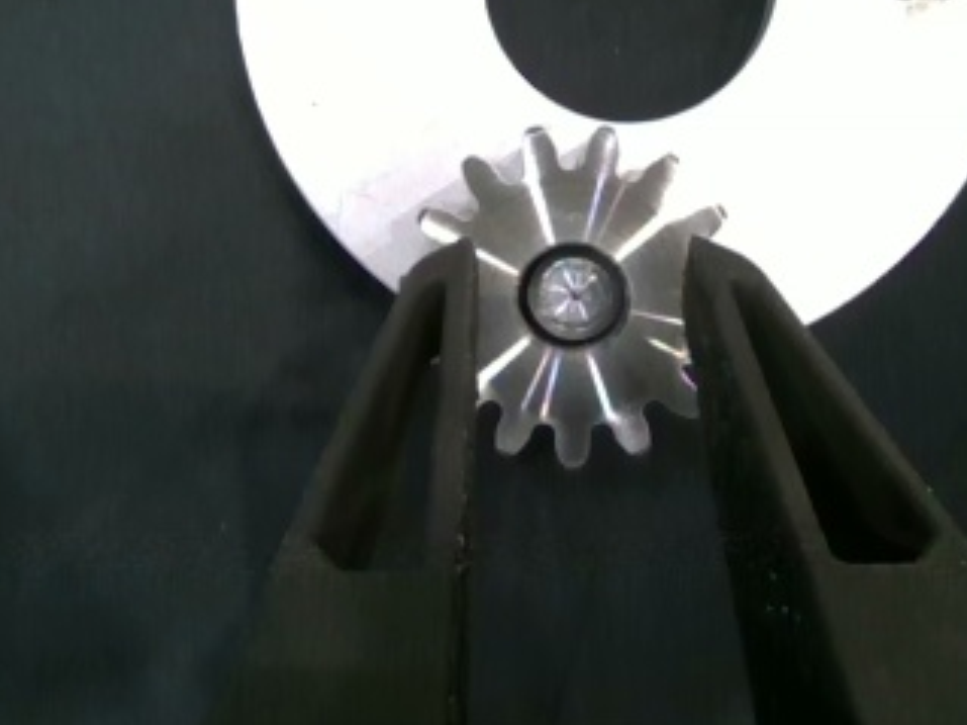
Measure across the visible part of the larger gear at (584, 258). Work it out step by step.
Real size ≈ 4.6 cm
Edge pixels: (542, 134), (648, 441)
Size in the image = sqrt((648 - 542)^2 + (441 - 134)^2) = 325 px
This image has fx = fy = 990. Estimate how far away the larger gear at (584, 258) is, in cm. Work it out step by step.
Depth = focal length * real size / size in the image = 990 * 4.6 / 325 = 14.0 cm
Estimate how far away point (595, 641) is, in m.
0.186
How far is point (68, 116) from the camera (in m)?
0.179
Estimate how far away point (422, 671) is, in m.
0.069
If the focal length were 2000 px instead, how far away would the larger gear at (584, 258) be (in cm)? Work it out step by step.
Depth = focal length * real size / size in the image = 2000 * 4.6 / 325 = 28.3 cm
